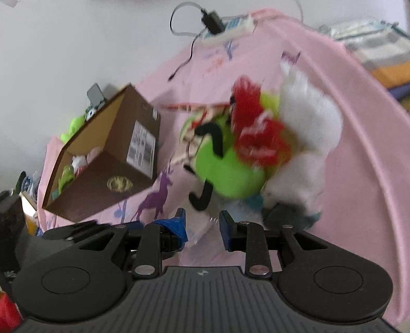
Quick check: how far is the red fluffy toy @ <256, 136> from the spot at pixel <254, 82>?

20.9 centimeters

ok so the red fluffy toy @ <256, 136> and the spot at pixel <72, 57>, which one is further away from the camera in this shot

the spot at pixel <72, 57>

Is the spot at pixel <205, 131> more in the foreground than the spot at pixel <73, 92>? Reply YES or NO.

YES

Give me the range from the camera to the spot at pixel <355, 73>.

20.3 centimeters

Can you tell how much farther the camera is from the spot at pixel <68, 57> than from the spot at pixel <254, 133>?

35.9 centimeters

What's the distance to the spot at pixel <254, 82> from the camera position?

31.1 centimeters

